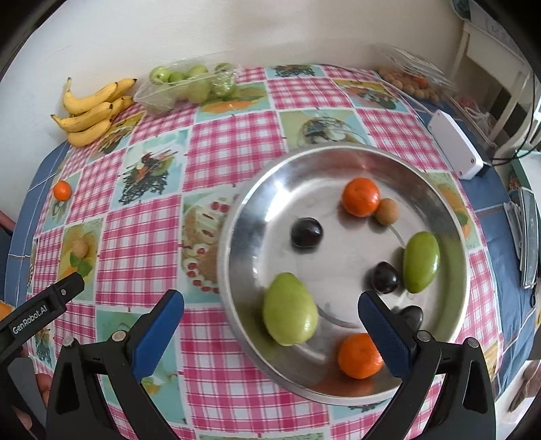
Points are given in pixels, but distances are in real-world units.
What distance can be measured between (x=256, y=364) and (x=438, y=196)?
8.91 inches

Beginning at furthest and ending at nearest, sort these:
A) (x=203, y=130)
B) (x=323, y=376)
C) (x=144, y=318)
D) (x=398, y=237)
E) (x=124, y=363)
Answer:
(x=203, y=130)
(x=398, y=237)
(x=323, y=376)
(x=144, y=318)
(x=124, y=363)

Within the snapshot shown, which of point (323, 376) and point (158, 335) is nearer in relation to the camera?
point (158, 335)

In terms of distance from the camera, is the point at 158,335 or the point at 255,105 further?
the point at 255,105

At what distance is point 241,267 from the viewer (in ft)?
0.53

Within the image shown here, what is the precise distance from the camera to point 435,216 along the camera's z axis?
0.17 metres

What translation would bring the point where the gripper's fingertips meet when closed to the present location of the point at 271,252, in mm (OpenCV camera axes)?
(1, -19, 54)

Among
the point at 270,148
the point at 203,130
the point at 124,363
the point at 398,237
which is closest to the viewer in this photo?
the point at 124,363

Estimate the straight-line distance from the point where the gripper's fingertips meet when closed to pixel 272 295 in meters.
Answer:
0.01

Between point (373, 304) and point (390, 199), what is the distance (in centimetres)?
12.6

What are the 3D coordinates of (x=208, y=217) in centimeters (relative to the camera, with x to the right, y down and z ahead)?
(-6.1, -1.5, 20.2)

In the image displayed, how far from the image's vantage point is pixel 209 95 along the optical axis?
0.905ft

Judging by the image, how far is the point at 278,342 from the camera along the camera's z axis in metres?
0.13

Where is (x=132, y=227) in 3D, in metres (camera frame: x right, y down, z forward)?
(-0.162, -0.005, 0.206)

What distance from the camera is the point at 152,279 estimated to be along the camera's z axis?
180 millimetres

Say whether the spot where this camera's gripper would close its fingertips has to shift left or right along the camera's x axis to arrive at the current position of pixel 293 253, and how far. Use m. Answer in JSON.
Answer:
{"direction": "right", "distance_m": 0.020}

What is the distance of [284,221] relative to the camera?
19.4cm

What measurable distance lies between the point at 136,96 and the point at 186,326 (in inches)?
14.19

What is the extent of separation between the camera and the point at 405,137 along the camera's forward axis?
9.25 inches

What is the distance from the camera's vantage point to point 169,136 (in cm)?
26.0

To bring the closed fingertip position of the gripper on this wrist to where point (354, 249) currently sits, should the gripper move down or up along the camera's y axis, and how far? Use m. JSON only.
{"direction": "up", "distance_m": 0.021}

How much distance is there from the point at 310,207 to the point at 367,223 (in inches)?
2.34

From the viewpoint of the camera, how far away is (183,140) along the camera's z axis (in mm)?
253

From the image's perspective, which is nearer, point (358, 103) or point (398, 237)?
point (398, 237)

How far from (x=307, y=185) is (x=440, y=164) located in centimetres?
21.9

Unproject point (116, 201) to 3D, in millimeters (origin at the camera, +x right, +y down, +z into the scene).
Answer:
(-208, -42, 224)

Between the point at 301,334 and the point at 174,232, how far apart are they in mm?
156
